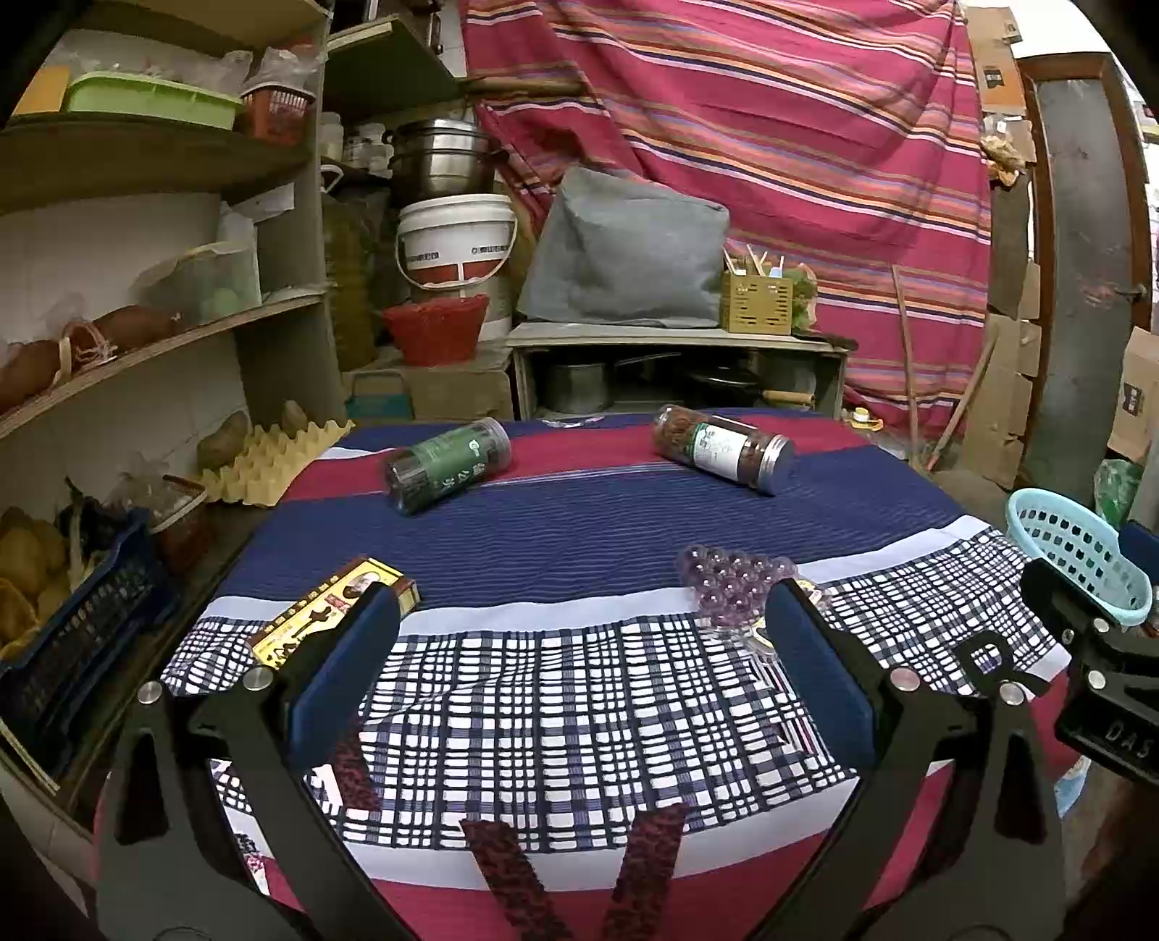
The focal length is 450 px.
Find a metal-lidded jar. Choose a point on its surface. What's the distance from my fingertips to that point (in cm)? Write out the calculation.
Where the fingertips would meet: pixel (578, 578), depth: about 13.1 cm
Metal-lidded jar: pixel (725, 449), depth: about 40.9 cm
Ahead = object depth - fingertip depth = 40.9 - 13.1 = 27.8 cm
Right of the fingertips: about 13.8 cm
Down from the fingertips: about -4.7 cm
Total distance = sqrt(ahead^2 + right^2 + down^2) = sqrt(27.8^2 + 13.8^2 + (-4.7)^2) = 31.4 cm
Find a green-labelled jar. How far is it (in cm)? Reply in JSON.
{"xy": [446, 463], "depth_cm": 40.7}
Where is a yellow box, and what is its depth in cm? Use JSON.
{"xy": [327, 608], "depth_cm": 25.1}
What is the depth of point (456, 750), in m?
0.185
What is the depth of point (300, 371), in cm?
74.5
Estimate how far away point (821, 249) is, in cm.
111.5
